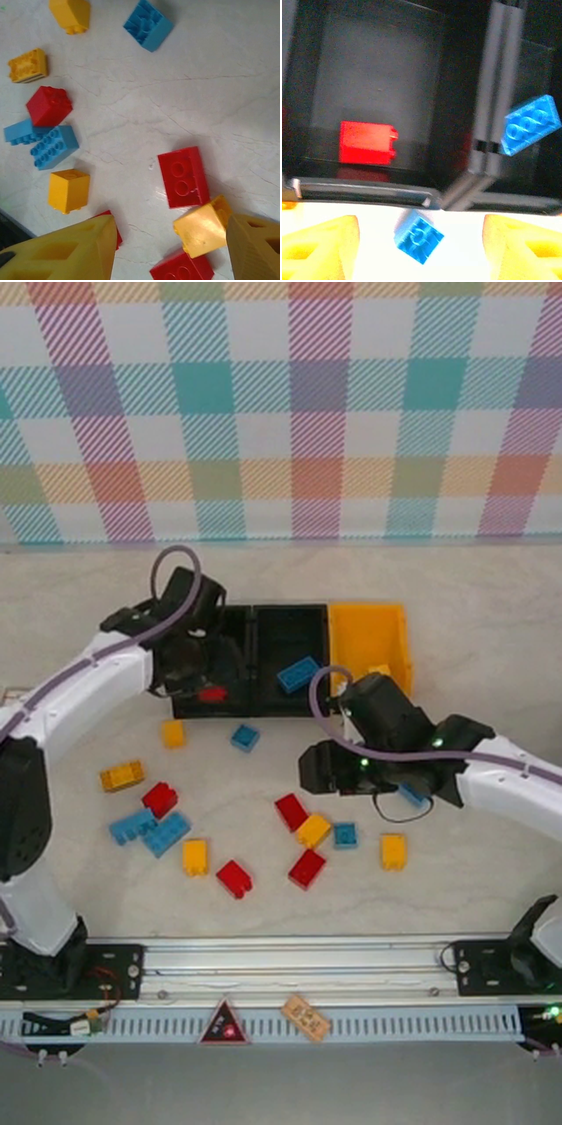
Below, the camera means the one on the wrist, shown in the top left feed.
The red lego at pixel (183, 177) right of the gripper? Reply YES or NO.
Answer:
YES
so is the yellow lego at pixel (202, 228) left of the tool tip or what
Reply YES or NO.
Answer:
NO
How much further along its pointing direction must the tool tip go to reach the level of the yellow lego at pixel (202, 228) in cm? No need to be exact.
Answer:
6 centimeters
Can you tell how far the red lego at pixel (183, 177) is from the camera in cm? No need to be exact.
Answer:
19 centimeters
